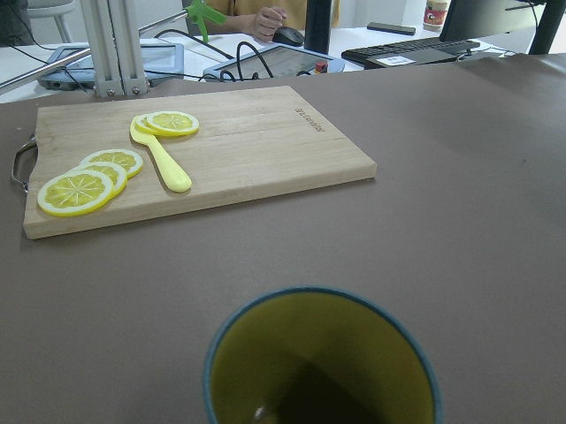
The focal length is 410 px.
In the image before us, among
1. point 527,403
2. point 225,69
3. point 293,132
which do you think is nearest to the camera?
point 527,403

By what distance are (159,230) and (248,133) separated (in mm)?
172

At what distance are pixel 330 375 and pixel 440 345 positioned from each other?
97mm

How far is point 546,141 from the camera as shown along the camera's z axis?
1.766 ft

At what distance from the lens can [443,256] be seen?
343 mm

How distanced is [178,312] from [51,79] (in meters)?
0.762

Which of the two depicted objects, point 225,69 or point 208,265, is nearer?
point 208,265

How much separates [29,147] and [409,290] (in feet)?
1.337

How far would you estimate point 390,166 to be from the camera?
18.12 inches

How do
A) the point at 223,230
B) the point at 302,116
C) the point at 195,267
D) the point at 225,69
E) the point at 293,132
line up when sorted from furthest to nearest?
the point at 225,69 > the point at 302,116 > the point at 293,132 > the point at 223,230 > the point at 195,267

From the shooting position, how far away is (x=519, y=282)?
1.060 ft

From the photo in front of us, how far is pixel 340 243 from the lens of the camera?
1.145ft

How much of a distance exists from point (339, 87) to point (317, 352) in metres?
0.521

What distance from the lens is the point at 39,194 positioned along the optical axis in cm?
33.8

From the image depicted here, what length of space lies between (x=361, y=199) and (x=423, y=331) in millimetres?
158

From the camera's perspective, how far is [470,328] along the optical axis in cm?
28.4

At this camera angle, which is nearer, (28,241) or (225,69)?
(28,241)

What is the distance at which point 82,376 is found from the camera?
0.240m

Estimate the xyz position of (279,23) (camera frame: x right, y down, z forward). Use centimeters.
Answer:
(-1.3, -56.6, 121.6)

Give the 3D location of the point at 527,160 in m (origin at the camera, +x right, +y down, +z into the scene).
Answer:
(0.292, -0.065, 0.492)

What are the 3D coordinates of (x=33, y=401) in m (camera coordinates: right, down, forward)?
(-0.139, 0.104, 0.226)

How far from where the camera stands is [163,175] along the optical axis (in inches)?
14.77

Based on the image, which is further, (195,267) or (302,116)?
(302,116)
